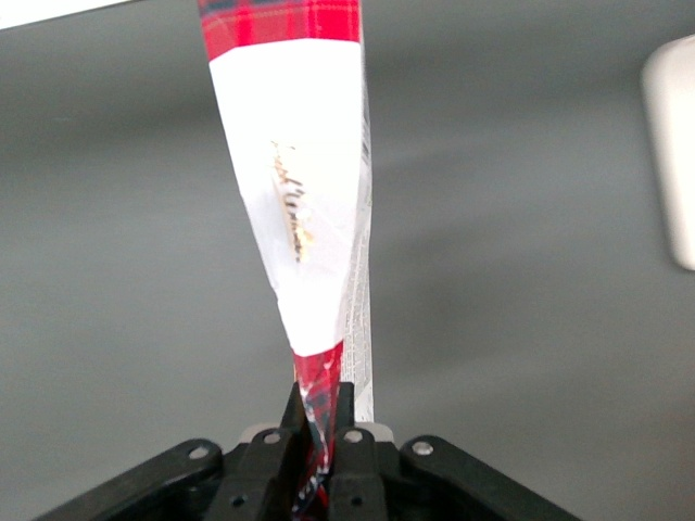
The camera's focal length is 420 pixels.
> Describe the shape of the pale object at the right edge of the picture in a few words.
Elongated with rounded corners
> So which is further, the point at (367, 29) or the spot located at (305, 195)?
the point at (367, 29)
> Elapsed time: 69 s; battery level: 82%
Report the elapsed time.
The elapsed time is 69 s.
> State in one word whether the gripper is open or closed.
Closed
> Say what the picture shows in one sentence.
A black gripper holds a red plaid and white package by its end in front of a plain grey surface.
